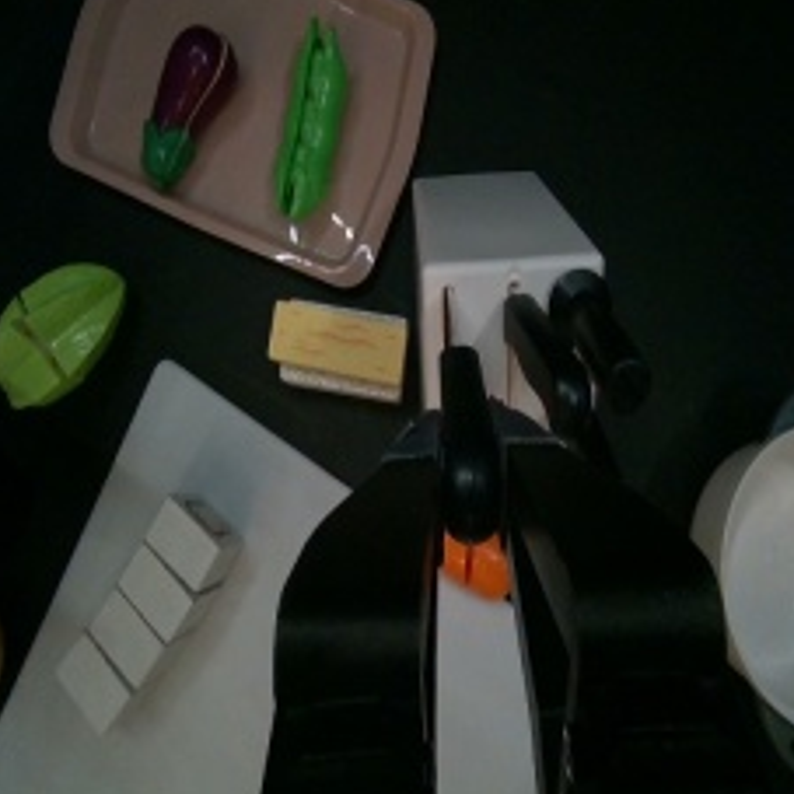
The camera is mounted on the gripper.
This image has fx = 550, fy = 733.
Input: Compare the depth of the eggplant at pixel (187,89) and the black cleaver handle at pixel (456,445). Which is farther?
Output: The eggplant.
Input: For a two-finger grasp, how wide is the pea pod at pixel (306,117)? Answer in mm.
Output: 30 mm.
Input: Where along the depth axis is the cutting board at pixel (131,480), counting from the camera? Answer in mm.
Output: 335 mm.
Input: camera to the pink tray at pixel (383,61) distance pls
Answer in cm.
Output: 35.8 cm.
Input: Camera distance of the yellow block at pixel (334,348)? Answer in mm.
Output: 313 mm.
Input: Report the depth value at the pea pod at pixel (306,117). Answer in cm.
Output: 32.8 cm.
